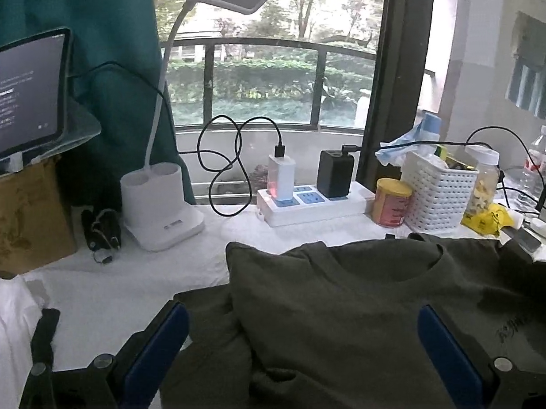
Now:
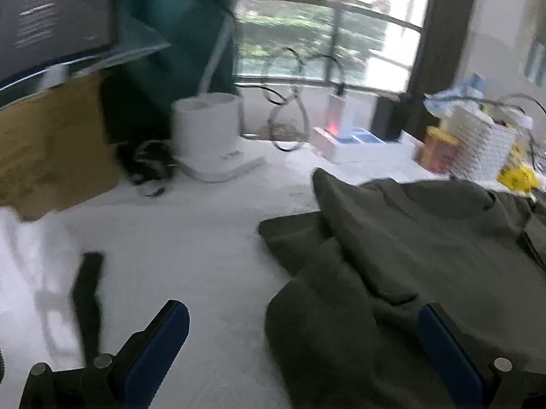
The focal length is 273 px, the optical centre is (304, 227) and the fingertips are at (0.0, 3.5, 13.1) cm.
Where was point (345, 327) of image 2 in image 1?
[214, 398]
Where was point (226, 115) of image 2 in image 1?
[169, 185]
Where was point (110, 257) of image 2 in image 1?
[63, 316]
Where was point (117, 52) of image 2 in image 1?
[62, 141]
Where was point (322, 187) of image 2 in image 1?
[230, 263]
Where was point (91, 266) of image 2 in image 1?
[48, 322]
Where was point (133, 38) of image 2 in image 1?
[75, 126]
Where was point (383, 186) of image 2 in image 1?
[309, 252]
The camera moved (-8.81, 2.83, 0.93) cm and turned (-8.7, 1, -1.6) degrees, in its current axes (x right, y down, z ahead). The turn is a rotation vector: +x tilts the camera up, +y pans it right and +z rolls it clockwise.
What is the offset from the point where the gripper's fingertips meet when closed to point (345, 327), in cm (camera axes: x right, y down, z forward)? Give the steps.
Same point in image 1: (214, 398)
Lens distortion: too large to triangulate
Depth by eye ~ 15.2 cm
Right of the camera ~ 2.4 cm
Down from the camera ~ 5.9 cm
Offset = (right, down, depth) - fingertips = (2.4, 5.9, 15.2) - (0.0, 3.5, 13.1) = (2.4, 2.4, 2.1) cm
Would the fingertips close on that exact spot? no
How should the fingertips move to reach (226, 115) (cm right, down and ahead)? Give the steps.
Same point in image 1: (169, 185)
Lens distortion: too large to triangulate
Depth by eye ~ 29.0 cm
Right of the camera ~ -9.2 cm
Down from the camera ~ -13.1 cm
Offset = (right, down, depth) - fingertips = (-9.2, -13.1, 29.0) - (0.0, 3.5, 13.1) = (-9.2, -16.6, 15.9) cm
Would the fingertips close on that exact spot? no
